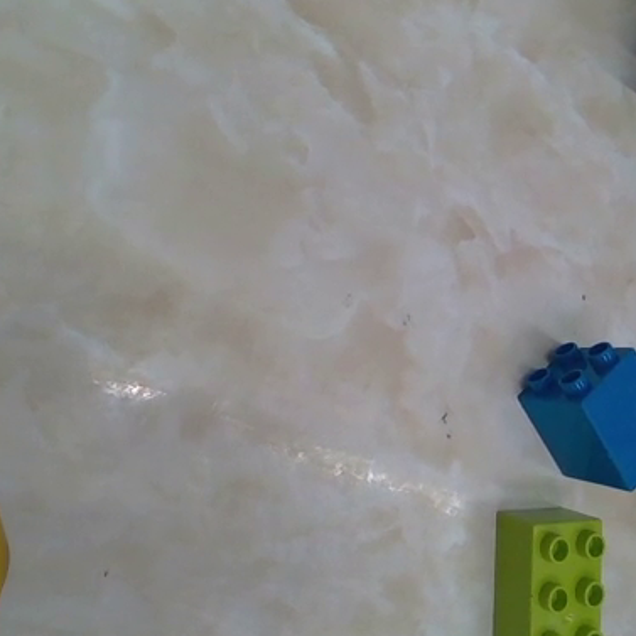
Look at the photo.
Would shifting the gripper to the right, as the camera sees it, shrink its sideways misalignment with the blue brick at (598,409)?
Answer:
Yes.
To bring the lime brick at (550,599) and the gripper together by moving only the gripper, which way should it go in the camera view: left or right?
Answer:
Right.
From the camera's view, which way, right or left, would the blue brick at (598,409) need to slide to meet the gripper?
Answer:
Left.
